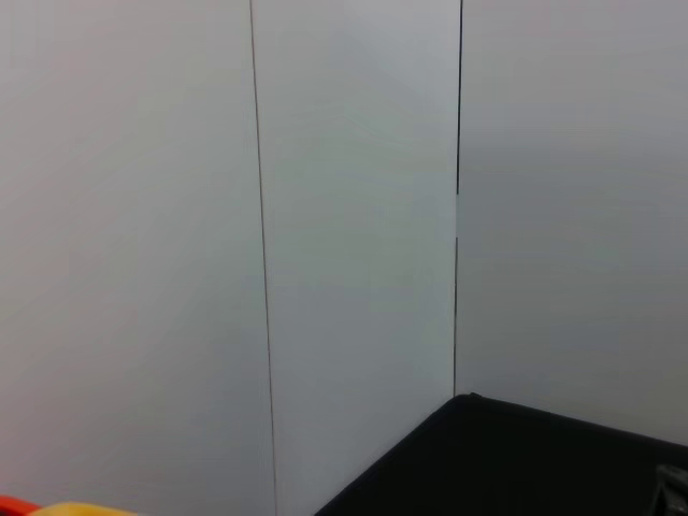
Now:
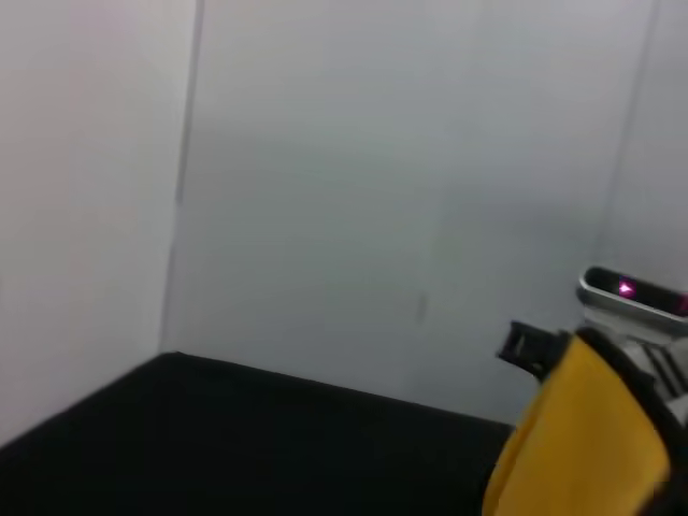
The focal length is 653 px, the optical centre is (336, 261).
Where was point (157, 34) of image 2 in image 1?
[426, 60]
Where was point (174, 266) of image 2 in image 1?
[460, 301]
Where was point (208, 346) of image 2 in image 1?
[504, 388]
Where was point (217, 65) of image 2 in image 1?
[494, 76]
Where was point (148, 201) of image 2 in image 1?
[429, 239]
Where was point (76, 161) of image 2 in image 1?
[354, 217]
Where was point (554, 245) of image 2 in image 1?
out of view
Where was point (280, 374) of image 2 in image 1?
[593, 426]
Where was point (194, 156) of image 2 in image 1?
[473, 181]
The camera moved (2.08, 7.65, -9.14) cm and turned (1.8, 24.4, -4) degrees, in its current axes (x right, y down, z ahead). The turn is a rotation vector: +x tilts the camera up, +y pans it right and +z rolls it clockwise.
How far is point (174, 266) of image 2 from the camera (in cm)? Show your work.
In image 1: (460, 301)
Lens distortion: small
Without the rotation = (460, 301) rotated by (-1.8, -24.4, 4) degrees = (174, 321)
Shift in y = 321 - 266 = 55 px
Pixels from centre = 321 - 261 = 60 px
Depth = (focal length * move down - pixels from centre * move ahead) / shift = (653 * 7.65 - 60 * (-9.14)) / 55 = (4995.45 - (-548.4)) / 55 = 5543.85 / 55 = 100.8 cm
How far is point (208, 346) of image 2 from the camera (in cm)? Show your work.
In image 1: (504, 388)
Lens distortion: small
Without the rotation = (504, 388) rotated by (-1.8, -24.4, 4) degrees = (212, 409)
Shift in y = 409 - 346 = 63 px
Pixels from centre = 409 - 261 = 148 px
Depth = (focal length * move down - pixels from centre * move ahead) / shift = (653 * 7.65 - 148 * (-9.14)) / 63 = (4995.45 - (-1352.72)) / 63 = 6348.17 / 63 = 100.8 cm
